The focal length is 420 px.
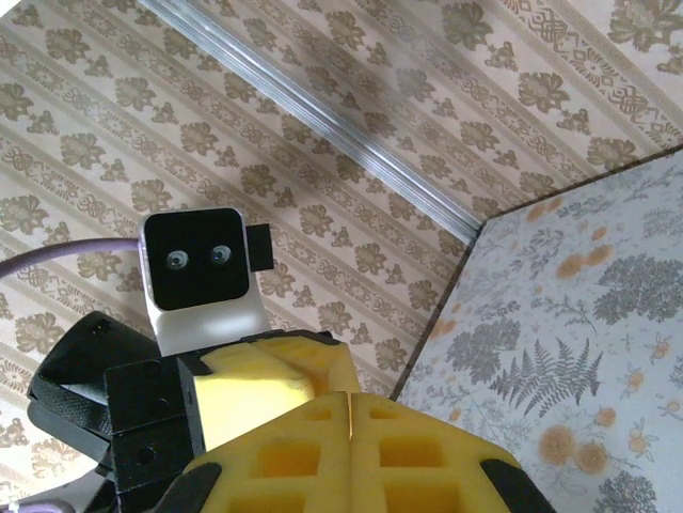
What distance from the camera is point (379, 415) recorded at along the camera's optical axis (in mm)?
81

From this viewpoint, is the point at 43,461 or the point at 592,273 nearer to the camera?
the point at 592,273

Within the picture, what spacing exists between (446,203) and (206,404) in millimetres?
831

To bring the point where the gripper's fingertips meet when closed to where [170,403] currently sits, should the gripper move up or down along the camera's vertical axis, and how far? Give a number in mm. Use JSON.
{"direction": "down", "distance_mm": 21}

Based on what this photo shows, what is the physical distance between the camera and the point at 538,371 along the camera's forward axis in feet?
1.60

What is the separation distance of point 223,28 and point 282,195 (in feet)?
1.12

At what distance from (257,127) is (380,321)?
457mm

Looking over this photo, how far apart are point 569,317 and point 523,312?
0.08m

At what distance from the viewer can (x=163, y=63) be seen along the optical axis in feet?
2.59

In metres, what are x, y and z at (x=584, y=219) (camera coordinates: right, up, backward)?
(0.336, 0.051, -0.580)

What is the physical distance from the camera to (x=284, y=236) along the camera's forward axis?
2.655ft

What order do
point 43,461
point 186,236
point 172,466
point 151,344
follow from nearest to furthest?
point 172,466 < point 186,236 < point 151,344 < point 43,461

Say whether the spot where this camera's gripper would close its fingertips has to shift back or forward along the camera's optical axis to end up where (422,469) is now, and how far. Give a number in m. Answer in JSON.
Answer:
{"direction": "back", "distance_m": 0.031}

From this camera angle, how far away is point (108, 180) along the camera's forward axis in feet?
2.41

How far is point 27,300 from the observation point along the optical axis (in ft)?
2.20

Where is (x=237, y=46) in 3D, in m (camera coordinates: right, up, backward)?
(-0.210, 0.411, -0.812)

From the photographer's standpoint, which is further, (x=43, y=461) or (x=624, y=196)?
(x=43, y=461)

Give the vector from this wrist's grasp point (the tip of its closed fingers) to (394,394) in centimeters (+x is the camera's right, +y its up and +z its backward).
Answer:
(9.7, -23.8, -72.9)

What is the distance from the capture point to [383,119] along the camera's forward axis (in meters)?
0.78

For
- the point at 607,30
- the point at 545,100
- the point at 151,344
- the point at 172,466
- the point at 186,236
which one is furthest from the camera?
the point at 545,100

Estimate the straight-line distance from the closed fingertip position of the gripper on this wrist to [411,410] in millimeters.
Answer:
18

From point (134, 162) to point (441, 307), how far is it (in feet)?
2.17

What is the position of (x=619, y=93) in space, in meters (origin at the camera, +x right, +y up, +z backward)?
(0.333, 0.197, -0.498)

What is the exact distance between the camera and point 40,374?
0.697ft

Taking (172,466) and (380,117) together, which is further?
(380,117)

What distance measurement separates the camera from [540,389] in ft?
1.54

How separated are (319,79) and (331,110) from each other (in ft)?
0.24
